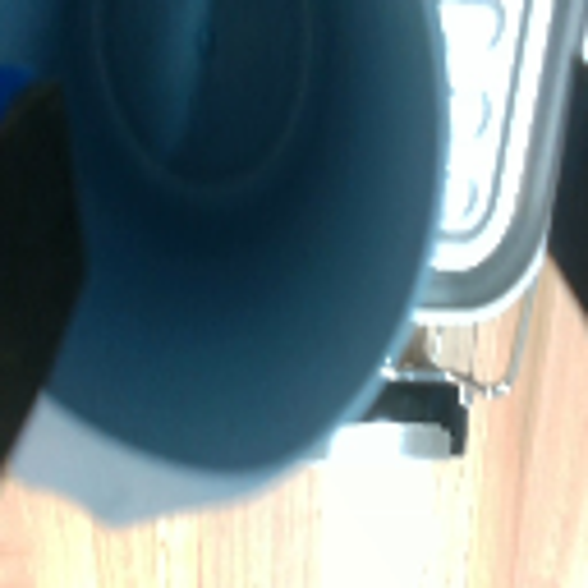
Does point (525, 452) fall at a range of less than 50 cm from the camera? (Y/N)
Y

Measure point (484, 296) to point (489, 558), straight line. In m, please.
0.153 m

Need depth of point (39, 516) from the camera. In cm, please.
31.6 cm

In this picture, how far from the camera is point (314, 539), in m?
0.348 m

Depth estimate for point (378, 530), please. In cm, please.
35.1 cm

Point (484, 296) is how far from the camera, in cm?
28.3 cm

